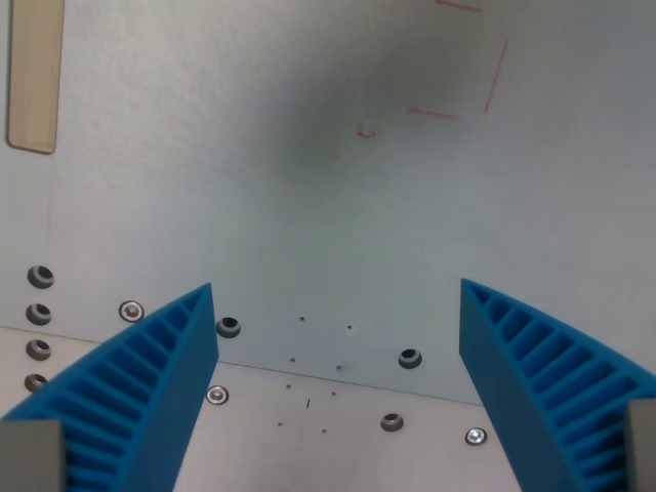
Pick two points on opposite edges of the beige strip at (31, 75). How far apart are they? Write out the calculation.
True size ≈ 3.4 cm
Edge pixels: (7, 75), (59, 77)
Apparent size = √((59 - 7)² + (77 - 75)²) = 52 px
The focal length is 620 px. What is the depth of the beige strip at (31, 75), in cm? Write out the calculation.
Depth = focal length × true size / apparent size = 620 × 3.4 / 52 = 40.5 cm
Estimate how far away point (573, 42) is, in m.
0.408
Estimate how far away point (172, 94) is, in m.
0.418
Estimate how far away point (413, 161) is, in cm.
44.3
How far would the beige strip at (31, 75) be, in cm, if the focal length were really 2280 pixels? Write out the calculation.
Depth = focal length × true size / apparent size = 2280 × 3.4 / 52 = 149.1 cm
